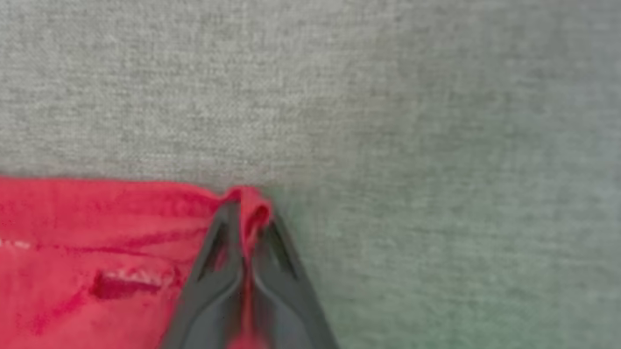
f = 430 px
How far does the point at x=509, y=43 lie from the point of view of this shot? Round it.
About 9 cm.
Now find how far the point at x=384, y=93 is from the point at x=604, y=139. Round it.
Somewhere around 4 cm.
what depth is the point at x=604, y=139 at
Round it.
Close to 9 cm.
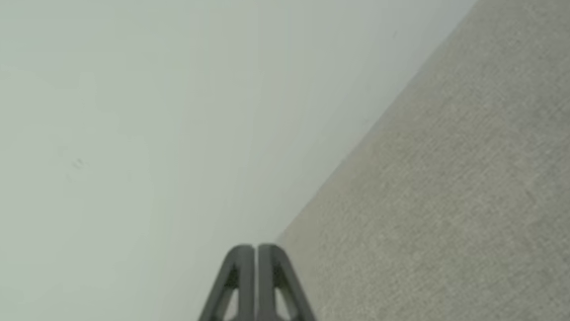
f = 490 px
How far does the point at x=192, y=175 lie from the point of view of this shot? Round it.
About 70 cm.
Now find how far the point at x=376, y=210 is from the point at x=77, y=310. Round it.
Somewhere around 71 cm.
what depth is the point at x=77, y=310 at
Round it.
Close to 84 cm.
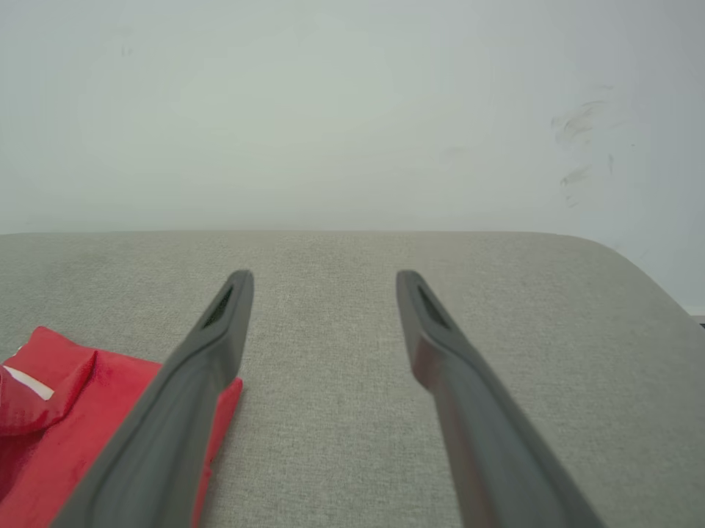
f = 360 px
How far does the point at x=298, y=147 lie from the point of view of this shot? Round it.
About 63 cm.
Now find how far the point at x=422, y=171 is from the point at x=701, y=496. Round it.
Somewhere around 53 cm.
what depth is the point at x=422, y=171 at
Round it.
Close to 65 cm.
